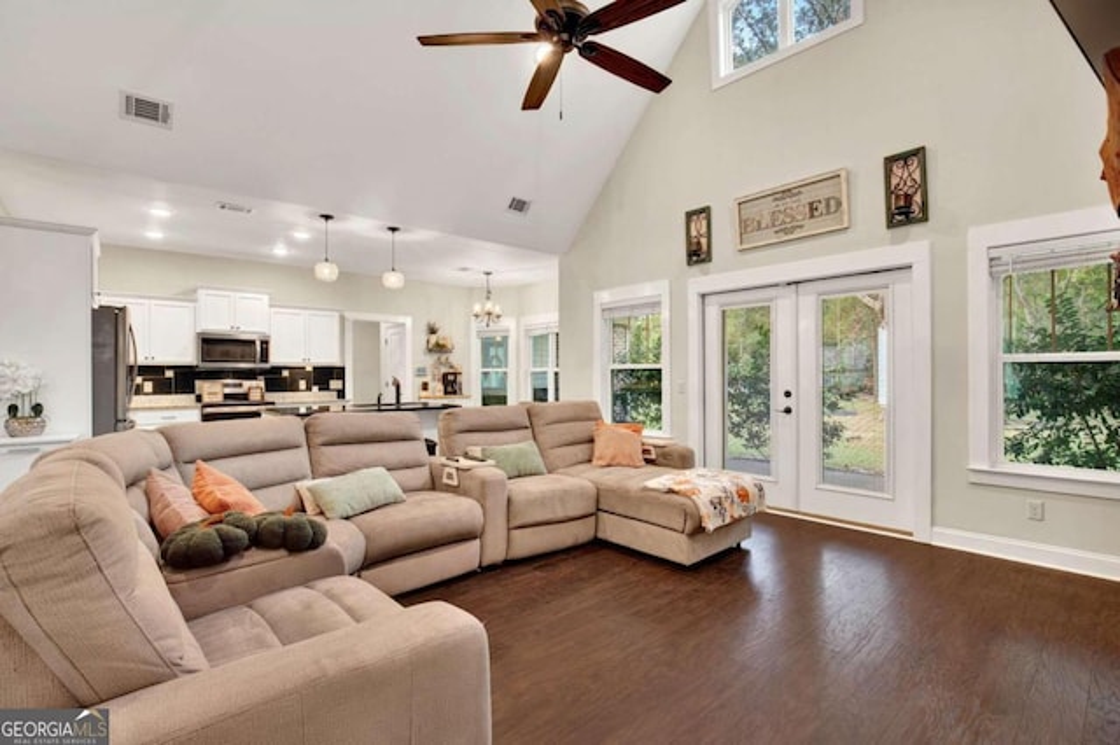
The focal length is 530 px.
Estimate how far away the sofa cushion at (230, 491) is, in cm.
239.1
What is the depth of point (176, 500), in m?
2.088
